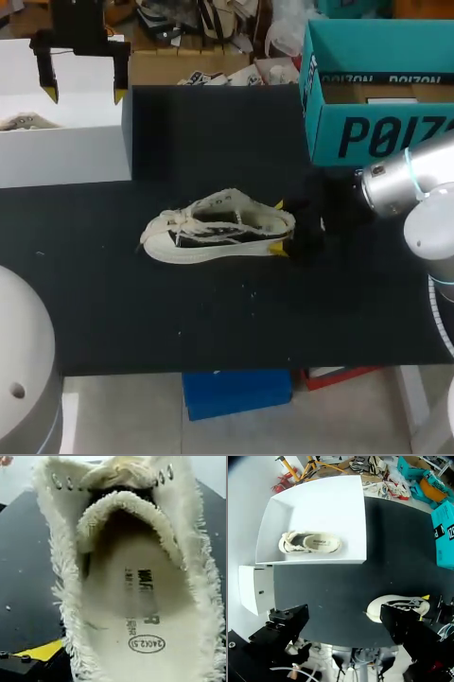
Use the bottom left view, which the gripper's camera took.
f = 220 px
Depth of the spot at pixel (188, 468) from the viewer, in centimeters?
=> Around 10.5 centimeters.
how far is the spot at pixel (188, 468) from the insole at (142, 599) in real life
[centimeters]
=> Around 7.9 centimeters.
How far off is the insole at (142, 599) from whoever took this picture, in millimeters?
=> Around 132 millimeters.
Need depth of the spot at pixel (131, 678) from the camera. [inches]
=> Around 3.4 inches.
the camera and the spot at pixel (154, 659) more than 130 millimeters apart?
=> No.
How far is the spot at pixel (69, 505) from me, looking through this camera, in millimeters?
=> Around 135 millimeters.
